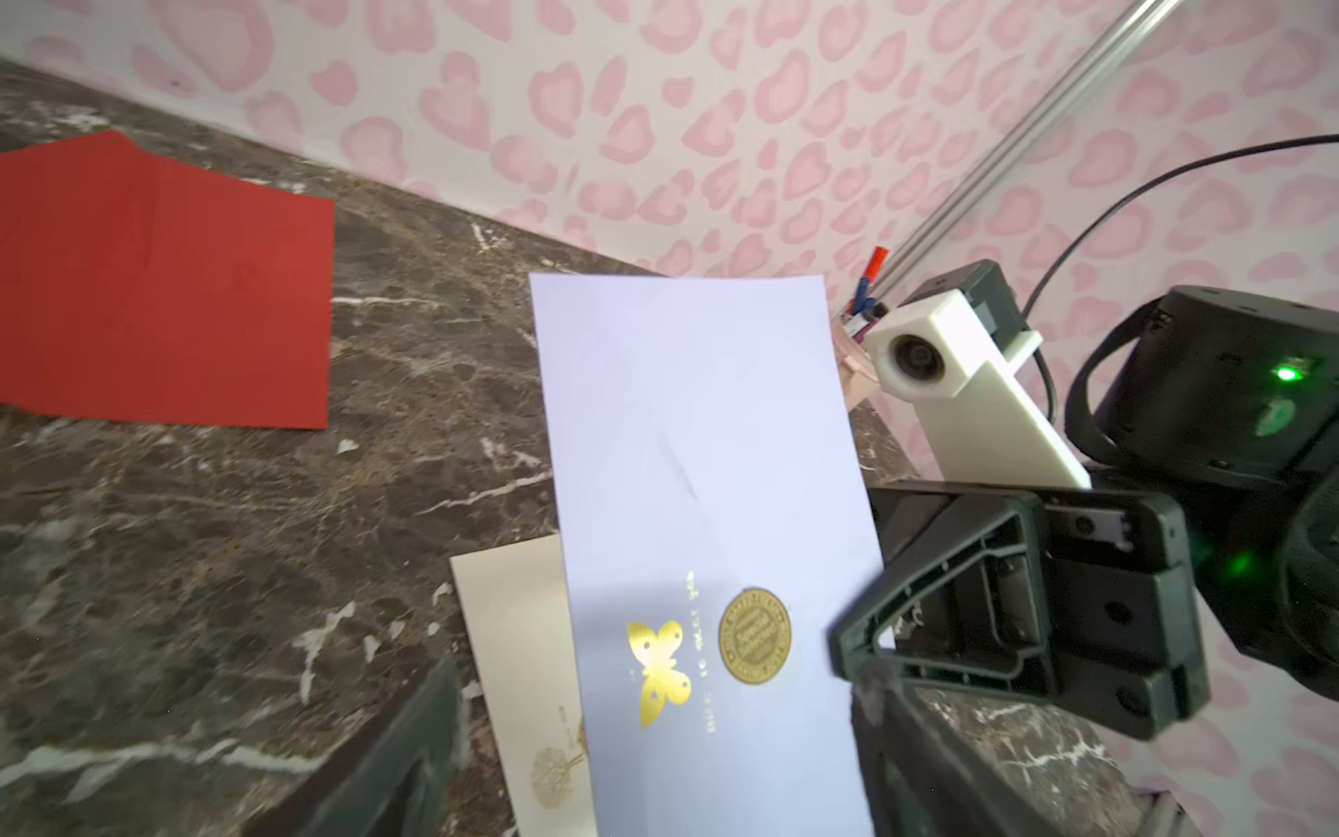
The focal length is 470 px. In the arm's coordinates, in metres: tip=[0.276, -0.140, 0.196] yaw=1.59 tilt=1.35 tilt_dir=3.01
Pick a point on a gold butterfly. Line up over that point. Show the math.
Gold butterfly: at (667, 684)
Going straight down, the gripper lands at: (421, 835)
Error right in the image ≈ 0.022 m
Error up in the image ≈ 0.013 m
Image right, in the arm's axes = (cos(yaw), sin(yaw)) = (cos(1.59), sin(1.59)) = (-0.019, 1.000)
Image up, in the arm's axes = (-sin(yaw), cos(yaw)) = (-1.000, -0.019)
Move = error right × image right + error up × image up = 0.022 × (-0.019, 1.000) + 0.013 × (-1.000, -0.019) = (-0.013, 0.022) m
Goal = tip + move = (0.276, -0.140) + (-0.013, 0.022) = (0.263, -0.118) m
Length of the move = √((-0.013)² + 0.022²) = 0.026 m
Lined up before the move (within 0.02 m)? 0.026 ≥ 0.02, so no
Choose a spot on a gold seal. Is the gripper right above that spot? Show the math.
Gold seal: at (755, 623)
Going straight down, the gripper lands at: (421, 835)
Error right in the image ≈ 0.046 m
Error up in the image ≈ 0.029 m
Image right, in the arm's axes = (cos(yaw), sin(yaw)) = (cos(1.59), sin(1.59)) = (-0.019, 1.000)
Image up, in the arm's axes = (-sin(yaw), cos(yaw)) = (-1.000, -0.019)
Move = error right × image right + error up × image up = 0.046 × (-0.019, 1.000) + 0.029 × (-1.000, -0.019) = (-0.030, 0.045) m
Goal = tip + move = (0.276, -0.140) + (-0.030, 0.045) = (0.246, -0.095) m
Length of the move = √((-0.030)² + 0.045²) = 0.054 m
Lined up (within 0.02 m)? 0.054 ≥ 0.02, so no
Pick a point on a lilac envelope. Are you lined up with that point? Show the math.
Lilac envelope: at (708, 480)
Going straight down, the gripper lands at: (421, 835)
Error right in the image ≈ 0.019 m
Error up in the image ≈ 0.058 m
Image right, in the arm's axes = (cos(yaw), sin(yaw)) = (cos(1.59), sin(1.59)) = (-0.019, 1.000)
Image up, in the arm's axes = (-sin(yaw), cos(yaw)) = (-1.000, -0.019)
Move = error right × image right + error up × image up = 0.019 × (-0.019, 1.000) + 0.058 × (-1.000, -0.019) = (-0.058, 0.018) m
Goal = tip + move = (0.276, -0.140) + (-0.058, 0.018) = (0.218, -0.122) m
Length of the move = √((-0.058)² + 0.018²) = 0.061 m
Lined up (within 0.02 m)? 0.061 ≥ 0.02, so no
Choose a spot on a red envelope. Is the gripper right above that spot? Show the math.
Red envelope: at (164, 266)
Going straight down, the gripper lands at: (421, 835)
Error right in the image ≈ -0.235 m
Error up in the image ≈ 0.228 m
Image right, in the arm's axes = (cos(yaw), sin(yaw)) = (cos(1.59), sin(1.59)) = (-0.019, 1.000)
Image up, in the arm's axes = (-sin(yaw), cos(yaw)) = (-1.000, -0.019)
Move = error right × image right + error up × image up = -0.235 × (-0.019, 1.000) + 0.228 × (-1.000, -0.019) = (-0.224, -0.239) m
Goal = tip + move = (0.276, -0.140) + (-0.224, -0.239) = (0.052, -0.379) m
Length of the move = √((-0.224)² + (-0.239)²) = 0.328 m
Lined up (within 0.02 m)? 0.328 ≥ 0.02, so no
